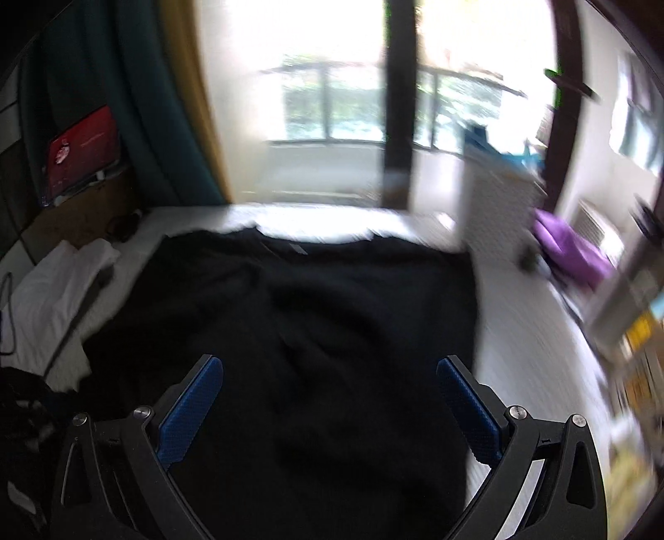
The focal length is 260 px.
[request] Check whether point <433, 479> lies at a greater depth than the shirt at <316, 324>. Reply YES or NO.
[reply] NO
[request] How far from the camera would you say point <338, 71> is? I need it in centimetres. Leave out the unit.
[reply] 32.8
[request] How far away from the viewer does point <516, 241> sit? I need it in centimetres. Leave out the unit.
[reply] 27.2
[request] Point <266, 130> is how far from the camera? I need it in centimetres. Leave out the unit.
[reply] 42.4
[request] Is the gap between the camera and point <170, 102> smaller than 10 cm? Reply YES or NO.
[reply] NO
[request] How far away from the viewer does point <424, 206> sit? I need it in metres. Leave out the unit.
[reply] 0.483
